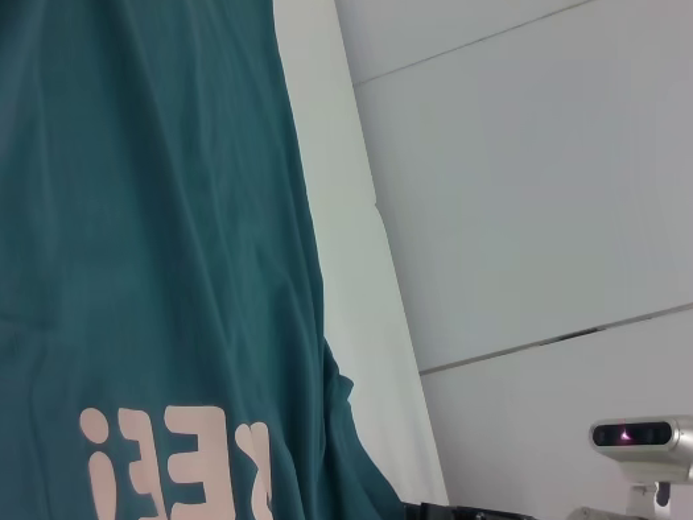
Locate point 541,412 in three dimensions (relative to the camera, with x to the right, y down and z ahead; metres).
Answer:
(0.215, 0.168, 0.891)

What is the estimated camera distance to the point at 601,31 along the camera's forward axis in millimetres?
951

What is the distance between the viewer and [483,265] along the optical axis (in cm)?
94.0

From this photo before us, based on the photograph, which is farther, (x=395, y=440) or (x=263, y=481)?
(x=395, y=440)

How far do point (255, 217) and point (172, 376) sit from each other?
0.601ft

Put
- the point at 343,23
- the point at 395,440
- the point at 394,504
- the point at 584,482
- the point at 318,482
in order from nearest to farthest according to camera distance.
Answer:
the point at 318,482
the point at 394,504
the point at 395,440
the point at 584,482
the point at 343,23

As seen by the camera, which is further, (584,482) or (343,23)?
(343,23)

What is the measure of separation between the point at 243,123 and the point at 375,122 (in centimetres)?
48.6

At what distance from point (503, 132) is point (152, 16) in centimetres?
59.5

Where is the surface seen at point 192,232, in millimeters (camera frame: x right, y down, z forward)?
(-74, -13, 383)

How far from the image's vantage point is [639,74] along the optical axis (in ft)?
3.044

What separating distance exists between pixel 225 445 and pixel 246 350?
79 millimetres

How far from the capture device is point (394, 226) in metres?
0.981

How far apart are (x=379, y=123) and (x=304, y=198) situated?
42.9cm

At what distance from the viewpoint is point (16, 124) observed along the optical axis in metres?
0.291

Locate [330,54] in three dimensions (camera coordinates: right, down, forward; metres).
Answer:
(-0.018, -0.238, 0.932)

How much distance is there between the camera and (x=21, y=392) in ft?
0.822

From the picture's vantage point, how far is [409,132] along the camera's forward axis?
1001 mm

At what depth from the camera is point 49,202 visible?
0.303 meters

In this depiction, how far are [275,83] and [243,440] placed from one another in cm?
35.4

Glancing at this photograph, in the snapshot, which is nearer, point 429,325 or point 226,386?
point 226,386

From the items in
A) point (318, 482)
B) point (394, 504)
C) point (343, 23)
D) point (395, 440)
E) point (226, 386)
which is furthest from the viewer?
point (343, 23)

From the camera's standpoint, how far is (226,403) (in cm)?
37.0
